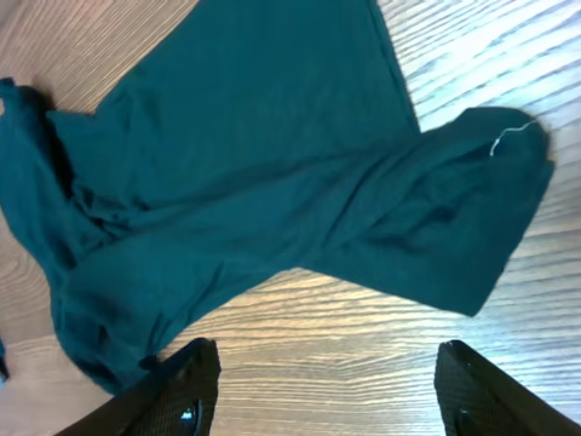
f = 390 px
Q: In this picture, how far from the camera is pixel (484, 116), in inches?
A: 8.8
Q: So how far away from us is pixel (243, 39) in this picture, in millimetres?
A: 308
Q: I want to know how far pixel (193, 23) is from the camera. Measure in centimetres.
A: 33.1
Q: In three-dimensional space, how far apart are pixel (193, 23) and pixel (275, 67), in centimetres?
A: 8.9
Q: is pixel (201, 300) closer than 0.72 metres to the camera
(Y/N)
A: Y.
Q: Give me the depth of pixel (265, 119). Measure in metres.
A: 0.313
